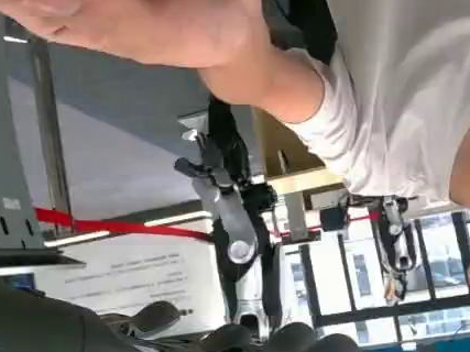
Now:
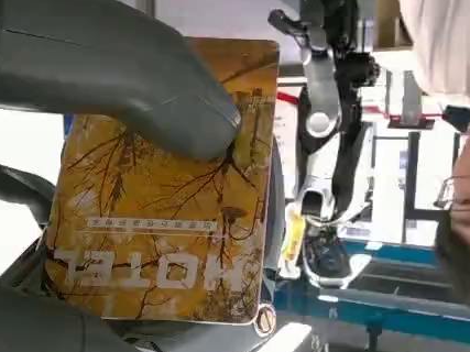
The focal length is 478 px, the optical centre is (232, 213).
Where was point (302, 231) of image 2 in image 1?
out of view
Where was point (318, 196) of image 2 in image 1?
[254, 318]
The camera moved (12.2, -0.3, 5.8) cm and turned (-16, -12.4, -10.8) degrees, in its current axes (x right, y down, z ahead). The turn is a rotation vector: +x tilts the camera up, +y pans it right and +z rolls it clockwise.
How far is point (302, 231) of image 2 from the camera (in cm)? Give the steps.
Match in image 1: out of view, so can't triangulate
Estimated depth ≈ 193.4 cm
